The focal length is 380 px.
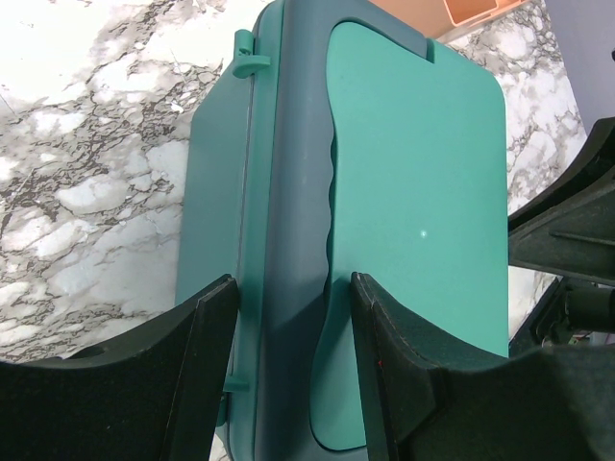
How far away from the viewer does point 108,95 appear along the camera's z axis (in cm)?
24.6

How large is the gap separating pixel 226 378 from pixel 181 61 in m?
0.235

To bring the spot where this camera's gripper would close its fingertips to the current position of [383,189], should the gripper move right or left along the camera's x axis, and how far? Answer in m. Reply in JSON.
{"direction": "right", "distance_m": 0.038}

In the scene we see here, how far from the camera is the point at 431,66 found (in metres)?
0.184

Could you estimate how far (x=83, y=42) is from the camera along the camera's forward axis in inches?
9.46

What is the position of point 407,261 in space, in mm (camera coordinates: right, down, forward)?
(43, 12, 167)

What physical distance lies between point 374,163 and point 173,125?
0.565ft

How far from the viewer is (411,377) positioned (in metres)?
0.061

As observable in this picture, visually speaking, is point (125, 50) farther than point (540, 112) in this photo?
No

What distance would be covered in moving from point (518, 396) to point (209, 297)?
0.304ft

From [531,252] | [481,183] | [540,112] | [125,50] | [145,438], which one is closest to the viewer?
[145,438]

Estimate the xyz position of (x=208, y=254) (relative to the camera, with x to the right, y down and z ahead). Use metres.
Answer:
(-0.052, 0.010, 0.191)

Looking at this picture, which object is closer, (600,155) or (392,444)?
(392,444)

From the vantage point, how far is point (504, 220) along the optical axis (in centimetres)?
21.2

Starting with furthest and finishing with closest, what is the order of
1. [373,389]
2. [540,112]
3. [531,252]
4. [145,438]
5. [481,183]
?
[540,112], [531,252], [481,183], [373,389], [145,438]

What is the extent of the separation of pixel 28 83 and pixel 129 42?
2.70 inches

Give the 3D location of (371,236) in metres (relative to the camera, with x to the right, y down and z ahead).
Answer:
(0.025, 0.000, 0.156)

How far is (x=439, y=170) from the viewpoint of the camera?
0.183 meters

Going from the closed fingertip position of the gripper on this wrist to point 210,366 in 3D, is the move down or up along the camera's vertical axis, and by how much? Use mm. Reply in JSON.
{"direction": "down", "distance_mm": 18}

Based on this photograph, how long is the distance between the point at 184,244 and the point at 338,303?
0.140 metres

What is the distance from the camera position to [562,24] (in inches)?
24.27

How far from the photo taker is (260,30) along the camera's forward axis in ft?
0.517

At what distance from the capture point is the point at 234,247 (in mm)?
155

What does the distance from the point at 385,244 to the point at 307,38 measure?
0.088m

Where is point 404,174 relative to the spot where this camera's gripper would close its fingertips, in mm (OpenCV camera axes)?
(49, -46, 19)

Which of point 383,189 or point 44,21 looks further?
point 44,21

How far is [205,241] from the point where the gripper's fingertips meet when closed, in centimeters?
7.2
